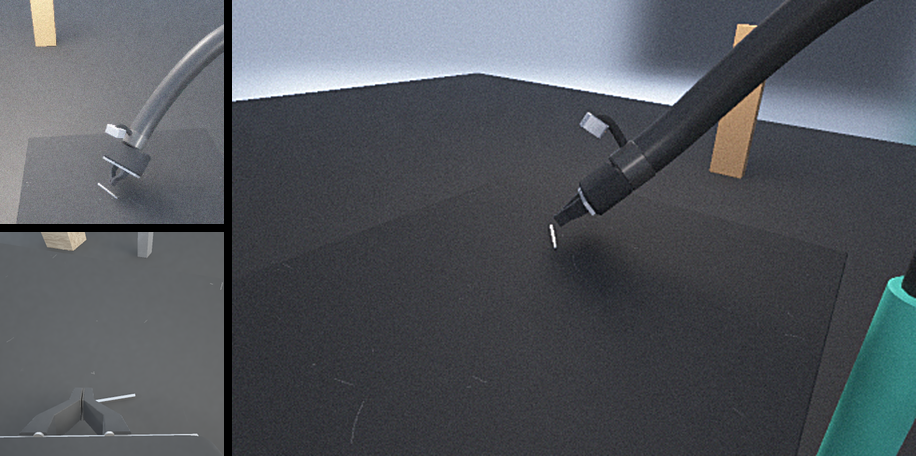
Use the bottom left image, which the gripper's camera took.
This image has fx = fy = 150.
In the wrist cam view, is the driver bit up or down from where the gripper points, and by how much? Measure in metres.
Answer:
down by 0.014 m
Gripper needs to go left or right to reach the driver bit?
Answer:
right
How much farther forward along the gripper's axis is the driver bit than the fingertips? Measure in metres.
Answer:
0.018 m
